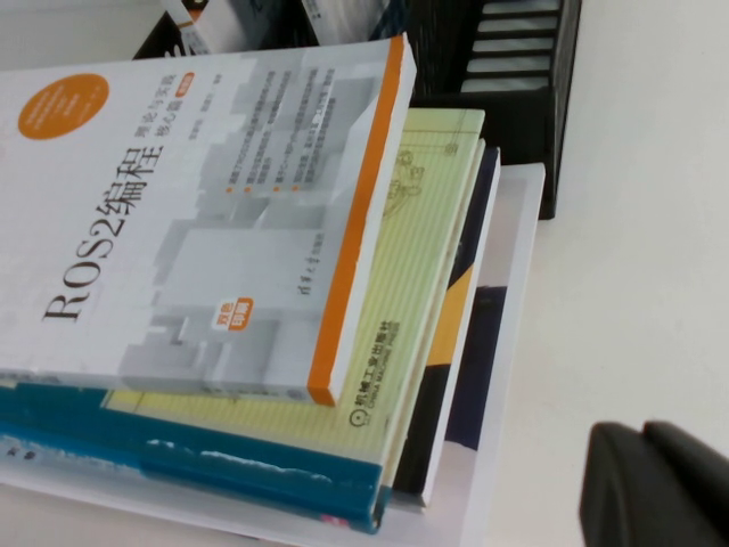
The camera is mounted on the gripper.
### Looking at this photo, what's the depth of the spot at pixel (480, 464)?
28.9 centimeters.

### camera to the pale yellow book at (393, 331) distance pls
26.6 centimeters.

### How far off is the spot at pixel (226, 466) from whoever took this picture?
24.6 centimeters.

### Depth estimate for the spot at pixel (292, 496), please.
23.8 centimeters.

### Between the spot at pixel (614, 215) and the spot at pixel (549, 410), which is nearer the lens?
The spot at pixel (549, 410).

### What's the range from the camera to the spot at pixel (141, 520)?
35.5 centimeters.

